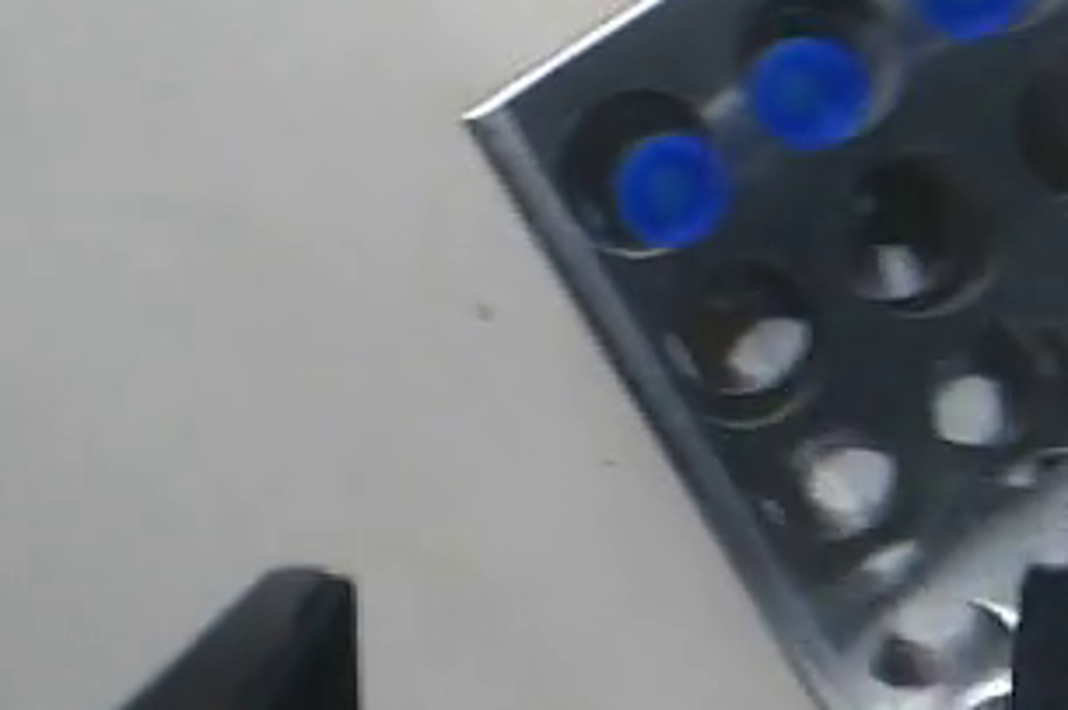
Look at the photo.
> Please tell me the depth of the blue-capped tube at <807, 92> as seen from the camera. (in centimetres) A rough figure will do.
roughly 18 cm
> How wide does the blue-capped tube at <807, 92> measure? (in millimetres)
roughly 14 mm
